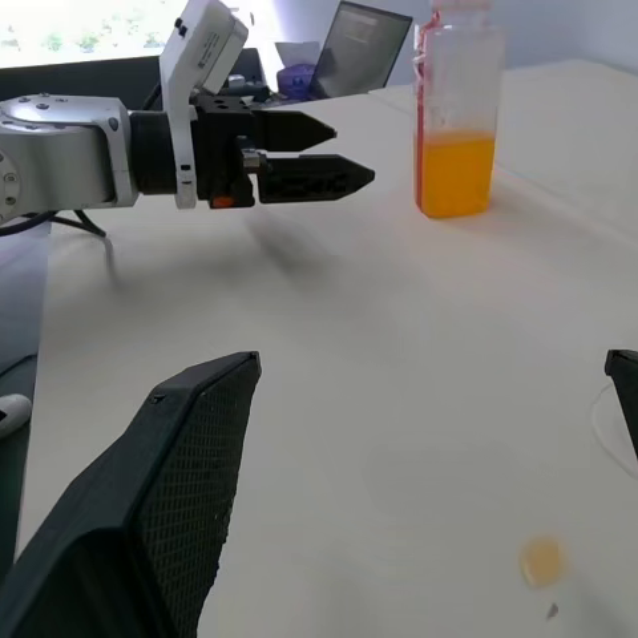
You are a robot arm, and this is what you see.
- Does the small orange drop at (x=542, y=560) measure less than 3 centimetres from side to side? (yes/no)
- Yes.
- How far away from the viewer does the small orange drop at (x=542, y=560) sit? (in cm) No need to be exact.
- About 19 centimetres from the camera.
